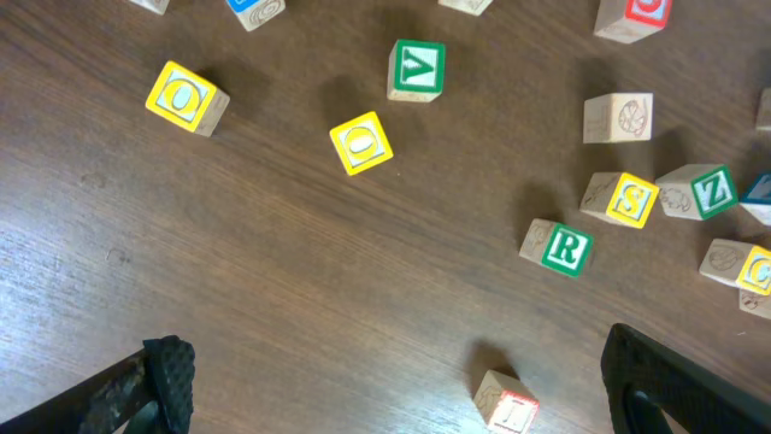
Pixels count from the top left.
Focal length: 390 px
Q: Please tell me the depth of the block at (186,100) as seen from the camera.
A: 224 mm, roughly.
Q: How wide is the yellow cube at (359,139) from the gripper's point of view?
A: 29 mm
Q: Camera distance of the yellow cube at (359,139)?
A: Around 238 mm.
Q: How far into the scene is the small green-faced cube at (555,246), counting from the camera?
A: Estimated at 260 mm.
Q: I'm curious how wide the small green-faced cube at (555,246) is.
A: Just about 42 mm.
